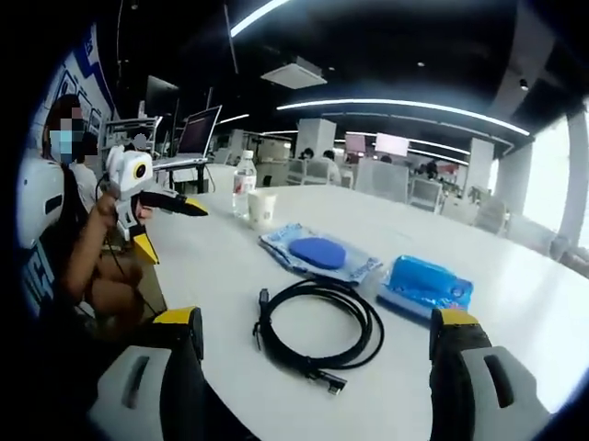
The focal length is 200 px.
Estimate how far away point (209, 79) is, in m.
0.613
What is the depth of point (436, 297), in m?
0.207
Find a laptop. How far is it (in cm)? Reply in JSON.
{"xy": [193, 146], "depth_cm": 72.4}
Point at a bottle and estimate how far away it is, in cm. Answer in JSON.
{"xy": [244, 178], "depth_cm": 45.7}
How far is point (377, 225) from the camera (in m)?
0.582
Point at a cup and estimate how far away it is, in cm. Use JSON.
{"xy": [260, 201], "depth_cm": 40.0}
